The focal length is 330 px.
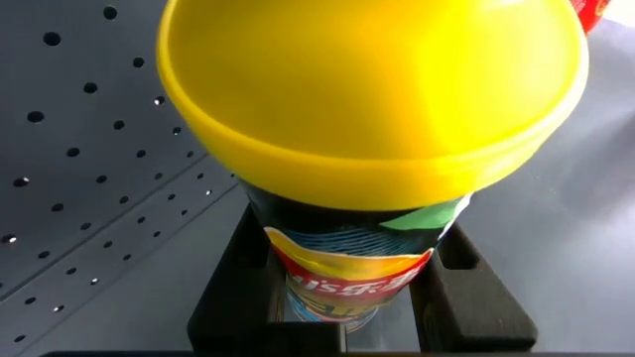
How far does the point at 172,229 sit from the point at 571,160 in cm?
33.1

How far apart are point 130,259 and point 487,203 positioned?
0.274m

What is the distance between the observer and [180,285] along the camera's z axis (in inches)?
9.08

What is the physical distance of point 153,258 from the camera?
0.242 meters

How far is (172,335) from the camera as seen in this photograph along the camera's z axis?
0.211 metres

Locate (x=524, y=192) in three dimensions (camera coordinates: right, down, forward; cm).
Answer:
(16.2, 0.6, 25.4)

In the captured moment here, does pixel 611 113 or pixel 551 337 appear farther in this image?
pixel 611 113

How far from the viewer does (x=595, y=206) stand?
0.244 metres

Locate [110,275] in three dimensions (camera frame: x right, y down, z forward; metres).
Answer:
(-0.151, 0.066, 0.234)

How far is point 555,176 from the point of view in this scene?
260 mm

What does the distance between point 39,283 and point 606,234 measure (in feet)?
1.264

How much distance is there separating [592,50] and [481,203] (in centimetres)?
25.0

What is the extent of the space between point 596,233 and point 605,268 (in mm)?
26

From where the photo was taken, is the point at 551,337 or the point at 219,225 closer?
the point at 551,337

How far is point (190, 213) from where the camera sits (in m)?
0.258

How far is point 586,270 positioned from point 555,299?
0.112 feet

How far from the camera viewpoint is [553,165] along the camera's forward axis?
0.267 meters

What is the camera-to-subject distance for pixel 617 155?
269mm

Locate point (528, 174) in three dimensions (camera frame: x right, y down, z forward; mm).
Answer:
(172, -9, 263)

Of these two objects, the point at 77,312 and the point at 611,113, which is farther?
the point at 611,113

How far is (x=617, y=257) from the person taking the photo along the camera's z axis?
222 millimetres
